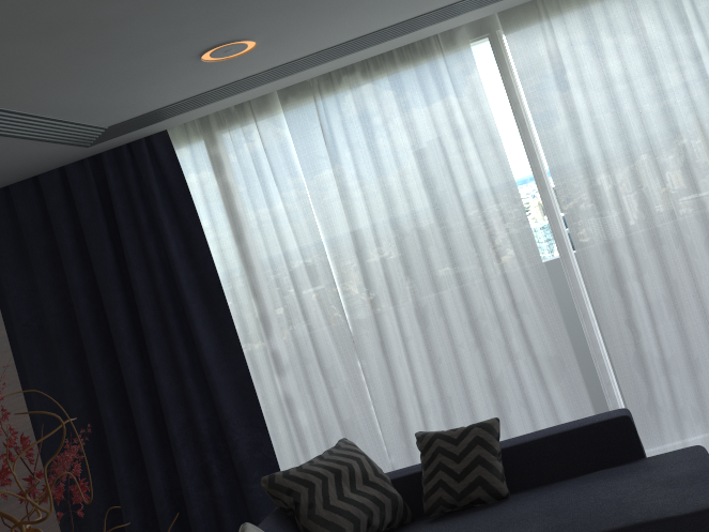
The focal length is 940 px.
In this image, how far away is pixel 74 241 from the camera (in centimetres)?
548

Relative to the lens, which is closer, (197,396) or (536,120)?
(536,120)

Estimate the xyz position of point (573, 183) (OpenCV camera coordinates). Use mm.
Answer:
(1147, -430, 4880)

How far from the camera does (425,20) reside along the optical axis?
179 inches

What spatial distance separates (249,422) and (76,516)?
45.5 inches

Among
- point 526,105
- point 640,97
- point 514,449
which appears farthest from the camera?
point 526,105

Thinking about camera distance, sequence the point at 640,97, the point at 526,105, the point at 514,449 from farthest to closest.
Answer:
the point at 526,105, the point at 640,97, the point at 514,449

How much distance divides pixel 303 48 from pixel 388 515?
85.1 inches

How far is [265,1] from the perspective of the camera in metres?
3.54

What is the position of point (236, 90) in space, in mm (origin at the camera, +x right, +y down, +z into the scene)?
(-604, -900, 4821)

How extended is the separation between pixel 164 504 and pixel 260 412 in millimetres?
736

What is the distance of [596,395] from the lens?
16.6 feet

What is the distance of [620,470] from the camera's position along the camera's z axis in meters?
4.11

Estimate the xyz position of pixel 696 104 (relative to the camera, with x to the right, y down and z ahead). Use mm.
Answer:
(1748, -821, 4696)

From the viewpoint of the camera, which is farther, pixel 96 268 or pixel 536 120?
pixel 96 268

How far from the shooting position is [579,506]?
3796 millimetres

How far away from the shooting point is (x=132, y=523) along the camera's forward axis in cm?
543

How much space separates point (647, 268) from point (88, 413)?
3.19m

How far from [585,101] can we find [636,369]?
141 cm

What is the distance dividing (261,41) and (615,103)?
1879 millimetres

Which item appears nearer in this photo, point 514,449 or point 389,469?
point 514,449

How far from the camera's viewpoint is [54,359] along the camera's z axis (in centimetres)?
555

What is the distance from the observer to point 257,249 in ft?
17.5
